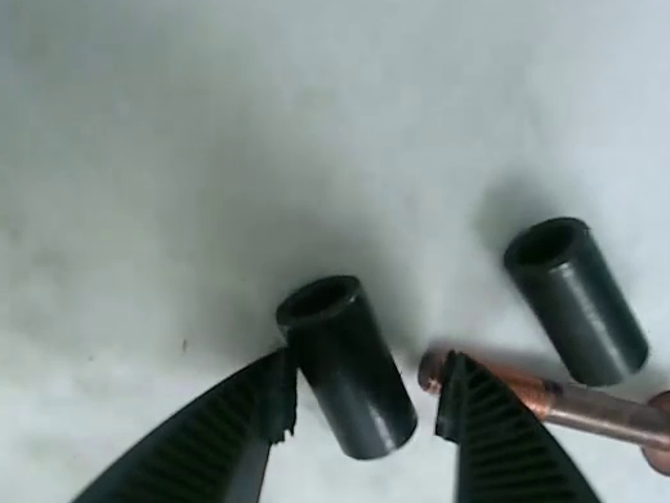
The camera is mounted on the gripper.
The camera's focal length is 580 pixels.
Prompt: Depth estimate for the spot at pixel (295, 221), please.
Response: around 10.9 cm

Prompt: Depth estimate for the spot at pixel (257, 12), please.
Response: around 9.7 cm

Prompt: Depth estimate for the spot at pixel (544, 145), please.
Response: around 11.7 cm

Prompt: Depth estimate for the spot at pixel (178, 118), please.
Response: around 9.9 cm

